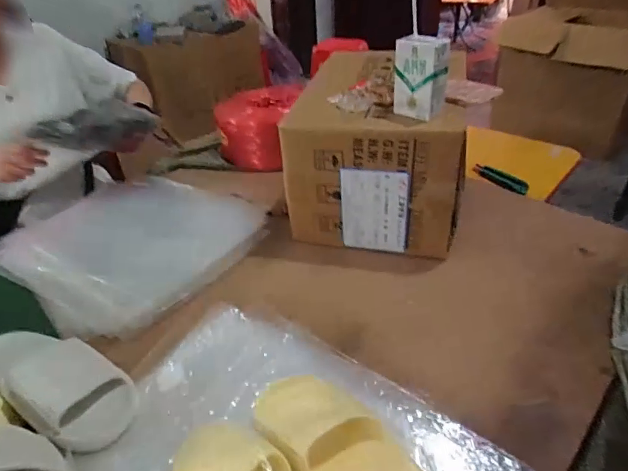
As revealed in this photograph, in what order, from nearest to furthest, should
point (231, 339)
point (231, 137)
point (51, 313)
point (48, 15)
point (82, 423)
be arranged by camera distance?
point (82, 423) < point (231, 339) < point (51, 313) < point (231, 137) < point (48, 15)

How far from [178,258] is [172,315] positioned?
0.648 ft

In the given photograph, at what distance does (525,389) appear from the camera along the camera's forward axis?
564mm

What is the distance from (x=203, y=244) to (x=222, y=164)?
0.28 m

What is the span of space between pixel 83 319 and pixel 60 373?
141mm

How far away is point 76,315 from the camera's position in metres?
0.67

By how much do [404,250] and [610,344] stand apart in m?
0.32

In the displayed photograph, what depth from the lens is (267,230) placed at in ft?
2.66

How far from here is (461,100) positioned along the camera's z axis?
0.67 meters

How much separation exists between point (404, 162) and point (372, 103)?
110 millimetres

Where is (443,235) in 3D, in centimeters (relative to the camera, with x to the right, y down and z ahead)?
(20.8, 0.0, 71.9)

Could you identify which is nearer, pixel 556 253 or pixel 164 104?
pixel 556 253

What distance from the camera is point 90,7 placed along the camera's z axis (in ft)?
6.81

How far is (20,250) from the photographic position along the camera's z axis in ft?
2.69

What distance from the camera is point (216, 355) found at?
1.967 ft

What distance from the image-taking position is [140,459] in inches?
19.28

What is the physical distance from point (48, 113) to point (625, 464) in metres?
1.23

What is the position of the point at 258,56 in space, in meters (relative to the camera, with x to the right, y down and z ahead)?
(-0.289, -0.936, 2.333)

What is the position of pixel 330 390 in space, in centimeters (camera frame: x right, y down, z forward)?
(2.0, 18.6, 53.5)

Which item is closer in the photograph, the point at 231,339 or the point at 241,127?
the point at 231,339

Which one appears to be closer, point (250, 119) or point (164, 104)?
point (250, 119)

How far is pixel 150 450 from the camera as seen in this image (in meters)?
0.50

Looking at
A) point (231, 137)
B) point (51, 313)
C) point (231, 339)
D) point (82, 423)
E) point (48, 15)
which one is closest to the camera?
point (82, 423)
